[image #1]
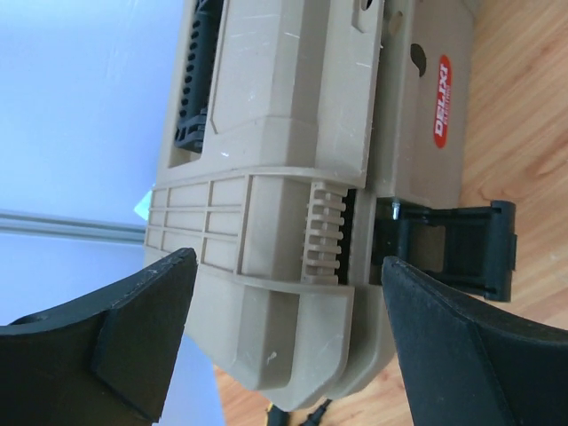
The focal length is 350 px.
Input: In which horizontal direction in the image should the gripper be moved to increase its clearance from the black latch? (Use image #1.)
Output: left
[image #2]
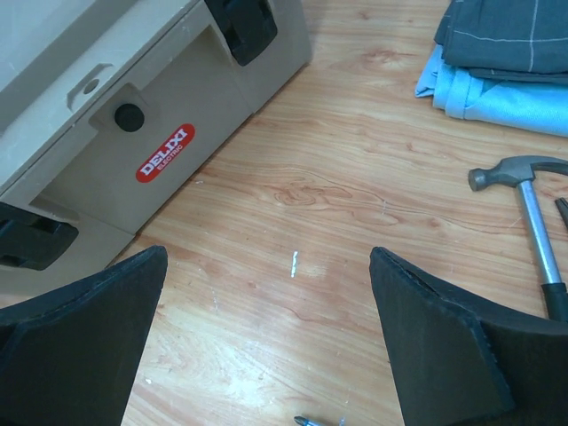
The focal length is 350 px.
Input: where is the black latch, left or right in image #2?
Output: left
